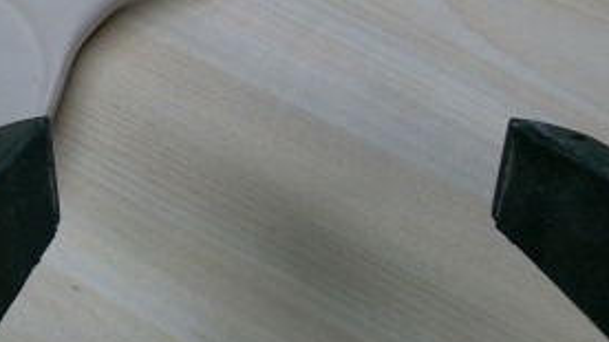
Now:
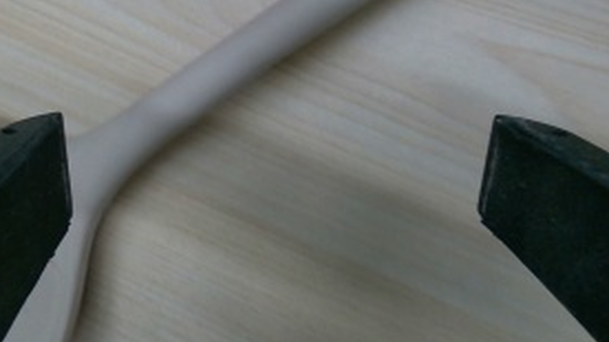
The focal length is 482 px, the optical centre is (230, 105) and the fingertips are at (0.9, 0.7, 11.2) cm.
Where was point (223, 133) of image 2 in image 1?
out of view
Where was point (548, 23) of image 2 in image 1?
out of view
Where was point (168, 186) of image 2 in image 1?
[137, 35]
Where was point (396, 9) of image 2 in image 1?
out of view
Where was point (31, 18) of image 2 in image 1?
out of view
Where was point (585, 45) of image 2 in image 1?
out of view
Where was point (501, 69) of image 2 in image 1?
out of view
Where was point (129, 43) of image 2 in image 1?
out of view
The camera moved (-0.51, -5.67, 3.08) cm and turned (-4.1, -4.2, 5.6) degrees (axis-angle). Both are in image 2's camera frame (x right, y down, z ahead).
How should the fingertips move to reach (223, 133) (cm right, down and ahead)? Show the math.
Match in image 1: out of view, so can't triangulate
Depth ≈ 13.8 cm
Right of the camera = (x − centre x) × depth / focal length = (223 − 230) × 13.8 / 482 = -0.2 cm
Down from the camera = (y − centre y) × depth / focal length = (133 − 105) × 13.8 / 482 = 0.8 cm
From the fingertips = (right, down, depth) − fingertips = (-0.2, 0.8, 13.8) − (0.9, 0.7, 11.2) = (-1.1, 0.1, 2.6) cm
Would closing now pinch that exact spot? no
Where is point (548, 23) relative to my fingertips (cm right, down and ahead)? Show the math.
Match in image 1: out of view, so can't triangulate
Depth ≈ 13.0 cm
Right of the camera = (x − centre x) × depth / focal length = (548 − 230) × 13.0 / 482 = 8.6 cm
Down from the camera = (y − centre y) × depth / focal length = (23 − 105) × 13.0 / 482 = -2.2 cm
From the fingertips = (right, down, depth) − fingertips = (8.6, -2.2, 13.0) − (0.9, 0.7, 11.2) = (7.7, -2.9, 1.8) cm
Would closing now pinch that exact spot? no
